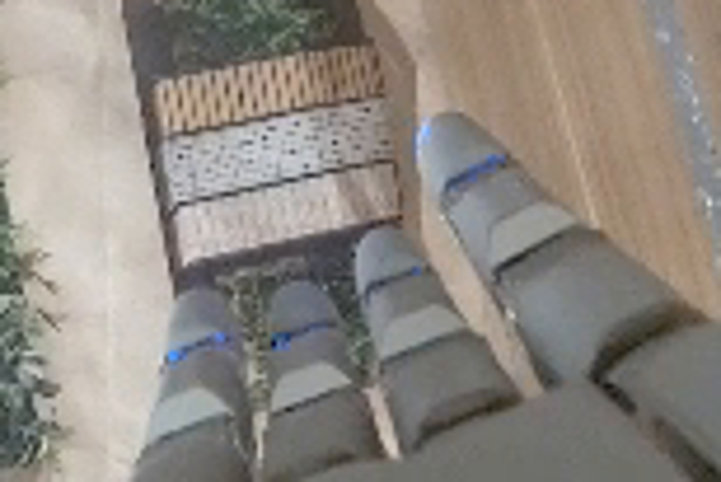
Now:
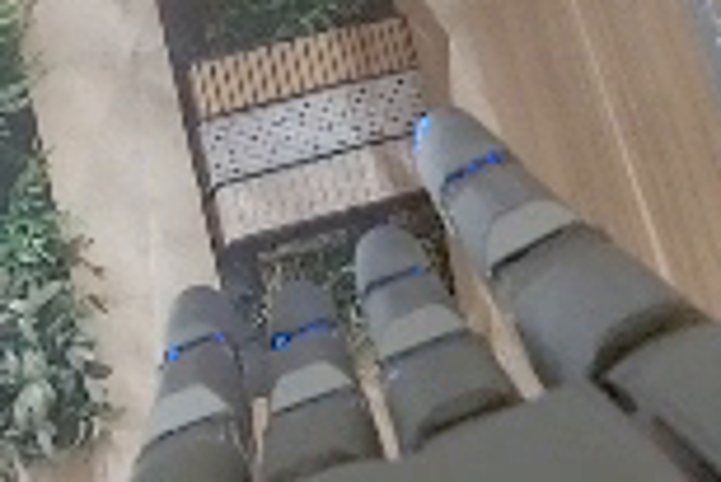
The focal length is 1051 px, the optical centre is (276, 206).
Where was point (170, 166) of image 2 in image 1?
[131, 183]
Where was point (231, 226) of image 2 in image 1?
[190, 248]
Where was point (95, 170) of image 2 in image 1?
[53, 183]
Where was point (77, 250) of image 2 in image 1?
[31, 264]
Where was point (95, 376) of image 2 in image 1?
[44, 394]
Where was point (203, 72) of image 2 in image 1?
[167, 89]
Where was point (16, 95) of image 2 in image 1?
out of view
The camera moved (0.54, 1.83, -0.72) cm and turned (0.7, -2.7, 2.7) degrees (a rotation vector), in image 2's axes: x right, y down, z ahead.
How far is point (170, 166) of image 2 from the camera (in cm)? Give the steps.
Match in image 1: (131, 183)
Lens distortion: small
Without the rotation = (131, 183) rotated by (-0.7, 2.7, -2.7) degrees = (181, 202)
Shift in y = 202 - 166 = 36 px
Pixels from centre = 202 - 206 = -4 px
Depth = (focal length · move down - pixels from centre · move ahead) / shift = (1051 · 1.83 - (-4) · (-0.72)) / 36 = (1923.33 - 2.88) / 36 = 1920.45 / 36 = 53.3 cm
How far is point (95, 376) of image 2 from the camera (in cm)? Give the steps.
Match in image 1: (44, 394)
Lens distortion: small, but non-square pixels can throw off triangulation
Estimated depth ≈ 53.3 cm
